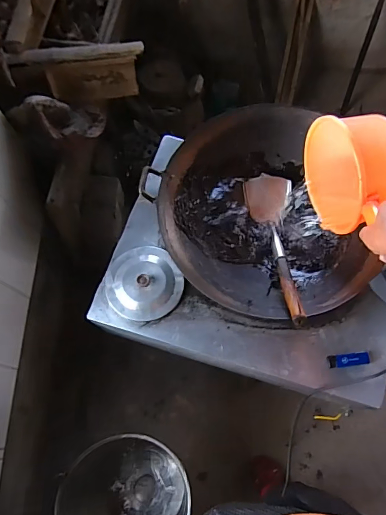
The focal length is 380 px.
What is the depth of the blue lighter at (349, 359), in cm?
70.1
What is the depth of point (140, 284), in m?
0.707
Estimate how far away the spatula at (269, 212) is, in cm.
72.4
